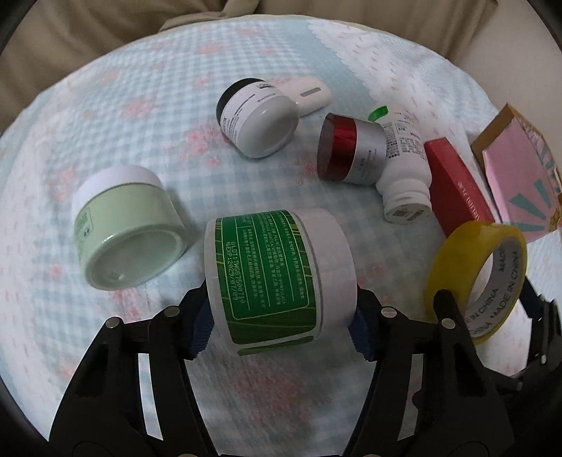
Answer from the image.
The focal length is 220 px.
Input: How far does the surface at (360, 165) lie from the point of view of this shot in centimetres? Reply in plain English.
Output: The surface at (360, 165) sits 14.3cm from the camera.
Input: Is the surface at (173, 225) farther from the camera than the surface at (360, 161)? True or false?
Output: false
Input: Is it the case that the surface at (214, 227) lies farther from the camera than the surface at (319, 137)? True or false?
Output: false
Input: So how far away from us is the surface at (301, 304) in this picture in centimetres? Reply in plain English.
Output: Measured from the camera, the surface at (301, 304) is 7.4cm away.
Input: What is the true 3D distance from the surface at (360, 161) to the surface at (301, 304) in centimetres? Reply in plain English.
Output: The real-world distance between the surface at (360, 161) and the surface at (301, 304) is approximately 10.9cm.
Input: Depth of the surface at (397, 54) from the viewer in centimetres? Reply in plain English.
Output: Seen from the camera, the surface at (397, 54) lies at a depth of 30.5cm.
